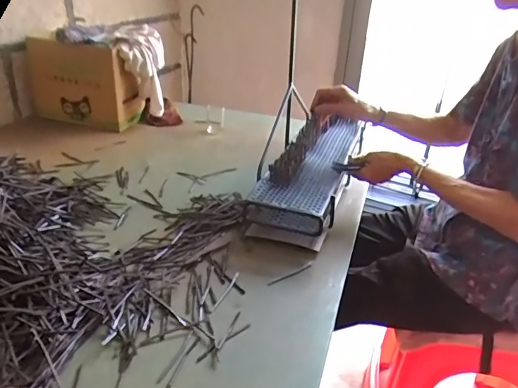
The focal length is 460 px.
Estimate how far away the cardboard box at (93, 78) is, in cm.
140.7
